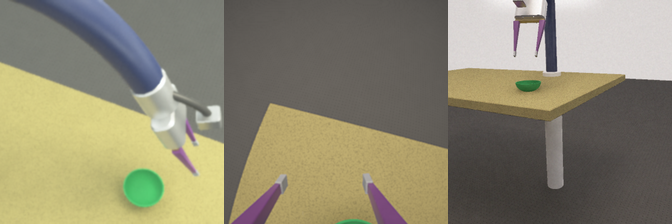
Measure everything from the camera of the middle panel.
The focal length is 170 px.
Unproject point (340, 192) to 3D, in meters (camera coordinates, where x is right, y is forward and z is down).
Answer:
(0.006, 0.232, 0.119)

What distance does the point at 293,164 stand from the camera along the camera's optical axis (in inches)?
9.85

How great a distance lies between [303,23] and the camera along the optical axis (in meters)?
1.335

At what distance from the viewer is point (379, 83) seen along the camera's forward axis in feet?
3.473

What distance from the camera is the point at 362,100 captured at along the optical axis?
1003mm

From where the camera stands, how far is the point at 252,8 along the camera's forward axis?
4.963ft

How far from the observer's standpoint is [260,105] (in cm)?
99.1

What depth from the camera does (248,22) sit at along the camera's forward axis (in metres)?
1.392

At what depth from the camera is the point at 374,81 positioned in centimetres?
106.5

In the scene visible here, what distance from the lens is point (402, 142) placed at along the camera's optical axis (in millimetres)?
266

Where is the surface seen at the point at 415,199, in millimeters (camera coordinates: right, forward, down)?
(126, 225, 136)
